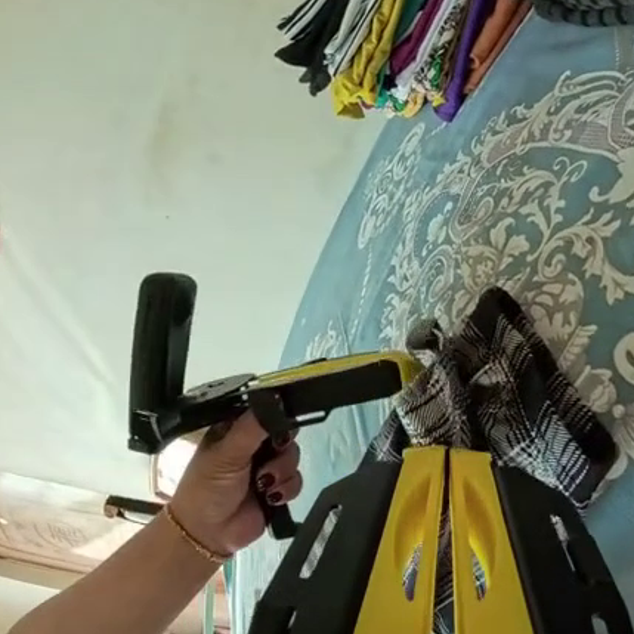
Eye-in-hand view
the spot at (89, 457) vs the spot at (306, 272) closest: The spot at (306, 272)
the spot at (207, 228) depth from viewpoint: 147cm
Euclidean distance the spot at (207, 228) to the spot at (201, 311): 33cm
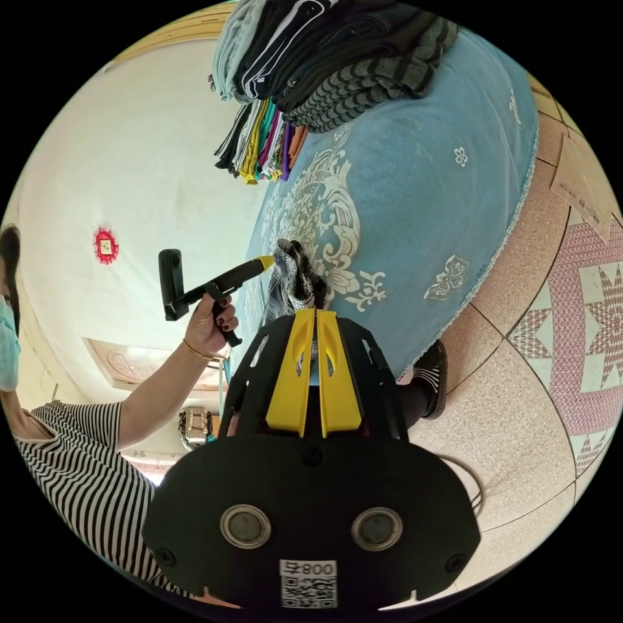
the spot at (190, 225) vs the spot at (367, 320) closest: The spot at (367, 320)
the spot at (451, 402) depth from viewpoint: 69cm
Euclidean distance the spot at (338, 172) to the spot at (451, 402): 105cm
